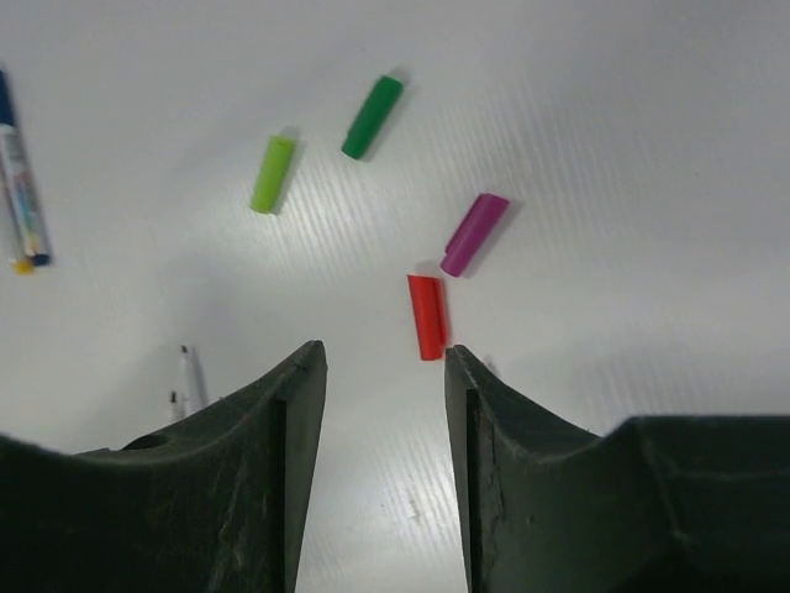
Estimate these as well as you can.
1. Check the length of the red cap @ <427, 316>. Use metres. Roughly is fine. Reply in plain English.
0.04 meters, roughly.
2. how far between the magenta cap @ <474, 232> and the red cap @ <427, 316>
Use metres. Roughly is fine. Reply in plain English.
My estimate is 0.05 meters.
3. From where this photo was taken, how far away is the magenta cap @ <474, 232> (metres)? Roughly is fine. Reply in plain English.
That's 0.22 meters.
